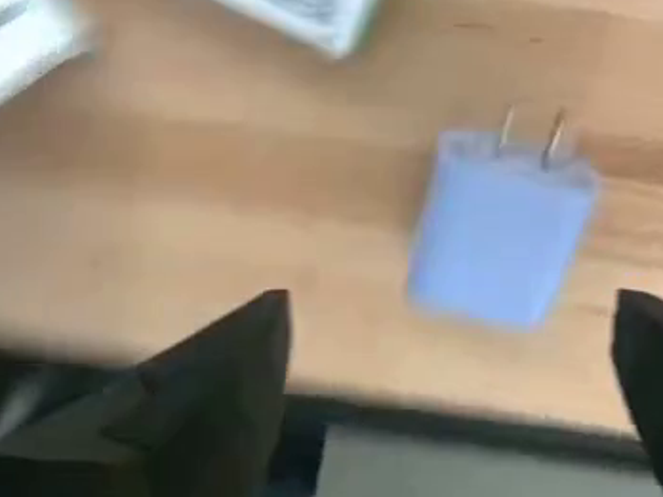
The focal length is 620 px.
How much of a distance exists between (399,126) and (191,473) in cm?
12.8

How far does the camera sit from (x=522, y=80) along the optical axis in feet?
0.551

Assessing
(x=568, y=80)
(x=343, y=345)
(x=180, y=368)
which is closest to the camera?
(x=180, y=368)

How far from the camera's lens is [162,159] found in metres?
0.194

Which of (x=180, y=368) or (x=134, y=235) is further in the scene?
(x=134, y=235)

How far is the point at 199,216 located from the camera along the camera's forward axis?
0.207 m

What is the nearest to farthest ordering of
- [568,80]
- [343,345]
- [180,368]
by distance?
[180,368], [568,80], [343,345]

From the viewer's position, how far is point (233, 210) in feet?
0.666

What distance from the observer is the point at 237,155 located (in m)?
0.191

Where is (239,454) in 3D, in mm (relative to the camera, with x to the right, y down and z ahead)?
(-12, 27, 84)

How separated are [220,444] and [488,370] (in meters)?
0.163

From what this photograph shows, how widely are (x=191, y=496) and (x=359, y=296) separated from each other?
0.147 metres

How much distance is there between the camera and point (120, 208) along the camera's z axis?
8.28 inches

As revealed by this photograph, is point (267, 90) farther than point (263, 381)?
Yes

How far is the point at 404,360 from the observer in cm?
22.5

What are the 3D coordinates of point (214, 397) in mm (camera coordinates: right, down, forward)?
(-13, 17, 75)

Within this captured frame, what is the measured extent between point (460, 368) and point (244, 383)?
153mm

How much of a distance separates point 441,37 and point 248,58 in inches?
2.14

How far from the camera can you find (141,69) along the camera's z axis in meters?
0.180

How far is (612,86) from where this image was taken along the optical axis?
0.542 feet

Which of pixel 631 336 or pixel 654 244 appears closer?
pixel 631 336

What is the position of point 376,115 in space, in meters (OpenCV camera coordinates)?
(0.013, -0.038, 0.178)

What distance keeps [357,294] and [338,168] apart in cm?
4.8
